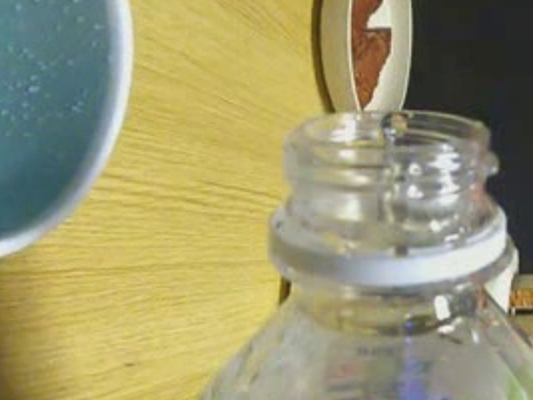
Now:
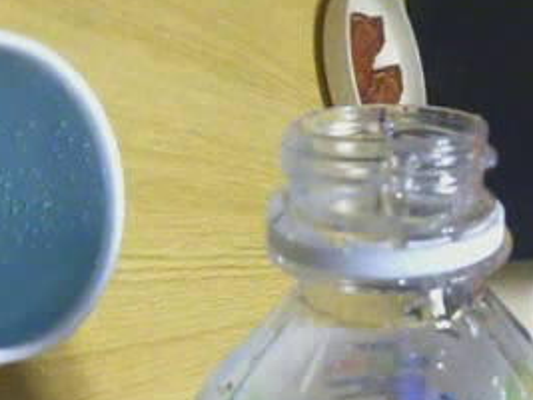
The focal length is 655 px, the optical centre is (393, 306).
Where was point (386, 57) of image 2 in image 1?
[380, 18]
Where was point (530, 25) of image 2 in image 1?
[527, 13]
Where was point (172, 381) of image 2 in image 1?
[119, 314]
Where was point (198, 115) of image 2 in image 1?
[189, 42]
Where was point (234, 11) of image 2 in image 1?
out of view
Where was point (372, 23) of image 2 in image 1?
out of view
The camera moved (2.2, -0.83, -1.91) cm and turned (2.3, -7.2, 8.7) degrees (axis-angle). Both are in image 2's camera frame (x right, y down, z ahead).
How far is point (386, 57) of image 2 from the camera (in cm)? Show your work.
Same point in image 1: (380, 18)
Lens distortion: too large to triangulate
Depth by eye ≈ 59.7 cm
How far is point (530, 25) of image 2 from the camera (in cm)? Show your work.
Same point in image 1: (527, 13)
Lens distortion: too large to triangulate
Depth by eye ≈ 69.9 cm
